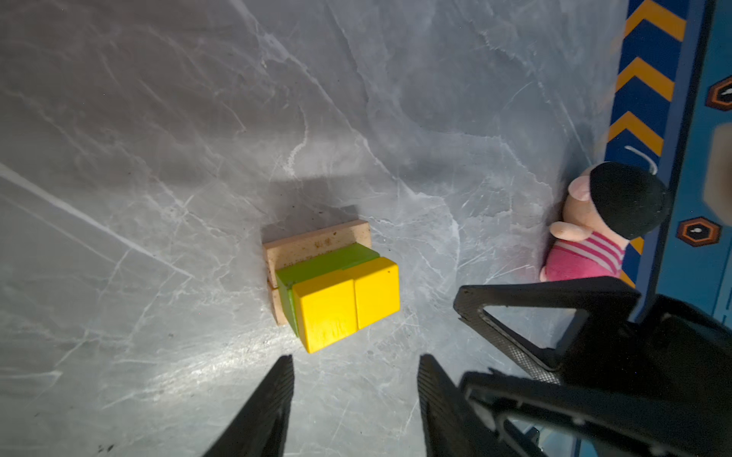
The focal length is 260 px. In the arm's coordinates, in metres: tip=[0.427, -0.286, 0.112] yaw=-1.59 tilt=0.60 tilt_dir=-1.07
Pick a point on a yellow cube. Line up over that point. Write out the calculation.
Yellow cube: at (374, 277)
Spot straight below the gripper: (313, 320)
Error right in the image ≈ 0.037 m
Error up in the image ≈ 0.015 m
Image right, in the arm's axes = (cos(yaw), sin(yaw)) = (cos(-1.59), sin(-1.59)) = (-0.019, -1.000)
Image up, in the arm's axes = (-sin(yaw), cos(yaw)) = (1.000, -0.019)
Move = error right × image right + error up × image up = 0.037 × (-0.019, -1.000) + 0.015 × (1.000, -0.019) = (0.014, -0.037) m
Target = tip + move = (0.427, -0.286) + (0.014, -0.037) = (0.441, -0.323) m
Length of the move = √(0.014² + (-0.037)²) = 0.040 m
Lined up already (within 0.02 m)? 0.040 ≥ 0.02, so no
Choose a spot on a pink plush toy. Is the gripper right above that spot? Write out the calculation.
Pink plush toy: at (616, 205)
Spot straight below the gripper: (313, 320)
Error right in the image ≈ 0.397 m
Error up in the image ≈ 0.032 m
Image right, in the arm's axes = (cos(yaw), sin(yaw)) = (cos(-1.59), sin(-1.59)) = (-0.019, -1.000)
Image up, in the arm's axes = (-sin(yaw), cos(yaw)) = (1.000, -0.019)
Move = error right × image right + error up × image up = 0.397 × (-0.019, -1.000) + 0.032 × (1.000, -0.019) = (0.024, -0.398) m
Target = tip + move = (0.427, -0.286) + (0.024, -0.398) = (0.451, -0.684) m
Length of the move = √(0.024² + (-0.398)²) = 0.399 m
Lined up (within 0.02 m)? 0.399 ≥ 0.02, so no
